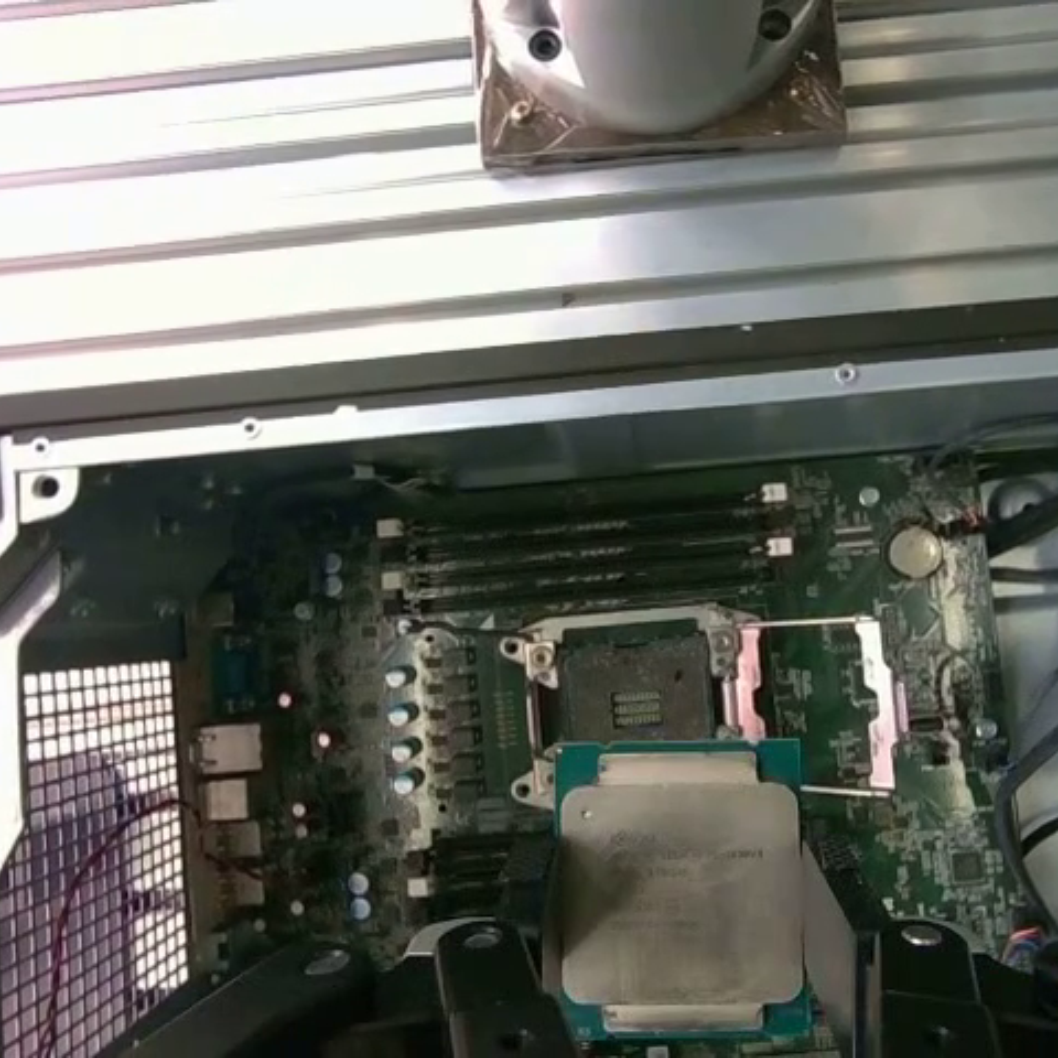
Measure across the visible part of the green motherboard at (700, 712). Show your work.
Real size: about 28.2 cm
Edge pixels: (260, 731), (998, 700)
Size in the image = sqrt((998 - 260)^2 + (731 - 700)^2) = 739 px
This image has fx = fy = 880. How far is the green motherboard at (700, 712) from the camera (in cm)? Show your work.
Distance from the camera = focal length * real size / size in the image = 880 * 28.2 / 739 = 33.6 cm
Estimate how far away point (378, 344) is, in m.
0.379
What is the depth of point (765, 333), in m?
0.200
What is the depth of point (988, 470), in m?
0.360
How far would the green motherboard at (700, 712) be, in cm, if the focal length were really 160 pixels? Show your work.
Distance from the camera = focal length * real size / size in the image = 160 * 28.2 / 739 = 6.1 cm
